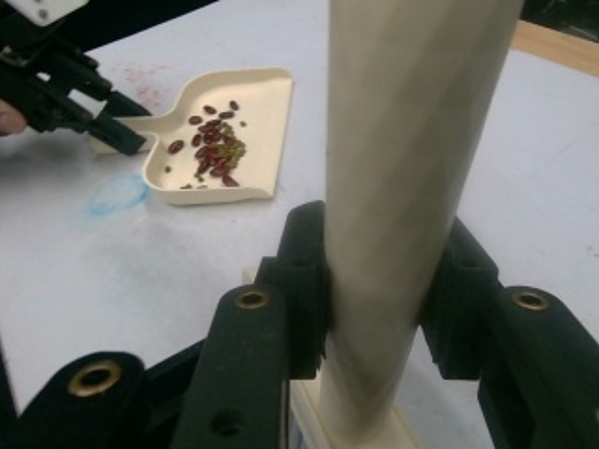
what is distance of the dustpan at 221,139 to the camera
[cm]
Maybe 37.1 cm.
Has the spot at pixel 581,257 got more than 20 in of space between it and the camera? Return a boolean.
False
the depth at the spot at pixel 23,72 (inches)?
I'd estimate 12.4 in.
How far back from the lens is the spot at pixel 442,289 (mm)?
It's about 79 mm away.
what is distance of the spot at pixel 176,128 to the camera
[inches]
Approximately 15.4 in.
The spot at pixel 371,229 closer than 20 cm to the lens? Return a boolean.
True
